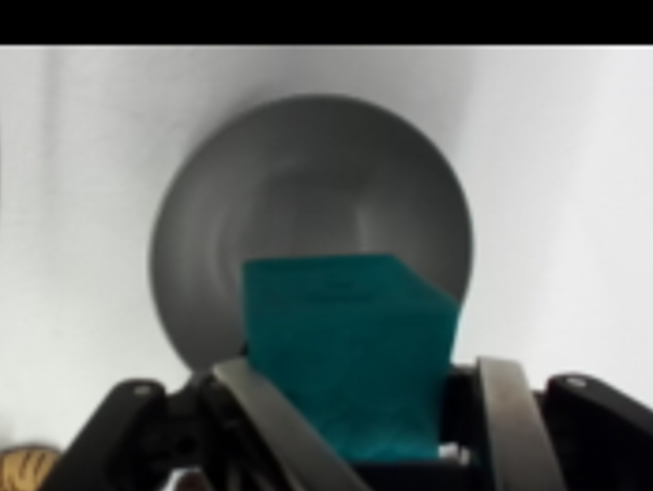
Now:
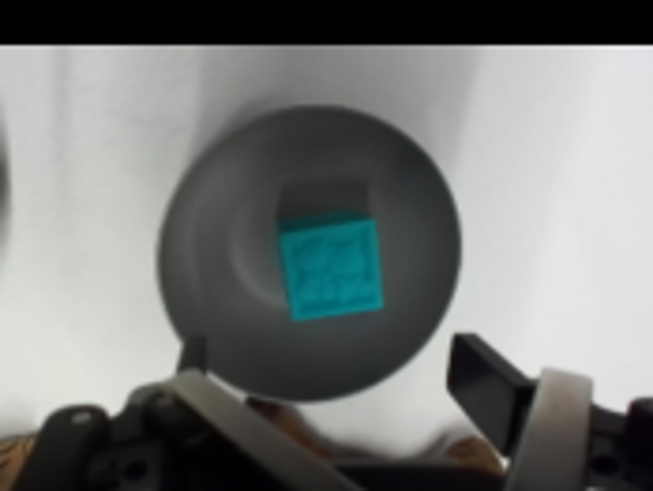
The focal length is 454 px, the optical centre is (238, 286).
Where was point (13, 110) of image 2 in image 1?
[4, 101]
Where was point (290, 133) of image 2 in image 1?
[293, 127]
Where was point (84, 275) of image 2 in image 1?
[72, 276]
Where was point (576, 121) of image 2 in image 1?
[586, 125]
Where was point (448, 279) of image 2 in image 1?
[459, 281]
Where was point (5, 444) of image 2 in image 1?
out of view
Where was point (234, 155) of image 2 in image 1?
[233, 149]
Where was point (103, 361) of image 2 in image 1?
[89, 370]
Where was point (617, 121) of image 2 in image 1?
[628, 126]
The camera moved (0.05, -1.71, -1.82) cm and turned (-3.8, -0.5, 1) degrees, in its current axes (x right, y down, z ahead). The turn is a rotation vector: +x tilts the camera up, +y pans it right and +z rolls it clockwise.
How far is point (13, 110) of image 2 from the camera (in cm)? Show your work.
Same point in image 1: (4, 101)
Lens distortion: small
With the camera's turn undone = (4, 101) rotated by (3.8, 0.5, -1) degrees = (-1, 70)
Disparity in y = 70 - 110 = -40 px
Pixels from centre = 70 - 286 = -216 px
Depth = (focal length * move down - pixels from centre * move ahead) / disparity = (454 * (-1.71) - (-216) * (-1.82)) / (-40) = (-776.34 - 393.12) / (-40) = -1169.46 / (-40) = 29.2 cm
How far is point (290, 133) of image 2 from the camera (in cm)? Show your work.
Same point in image 1: (293, 127)
Lens distortion: small
With the camera's turn undone = (293, 127) rotated by (3.8, 0.5, -1) degrees = (295, 91)
Disparity in y = 91 - 133 = -42 px
Pixels from centre = 91 - 286 = -195 px
Depth = (focal length * move down - pixels from centre * move ahead) / disparity = (454 * (-1.71) - (-195) * (-1.82)) / (-42) = (-776.34 - 354.9) / (-42) = -1131.24 / (-42) = 26.9 cm
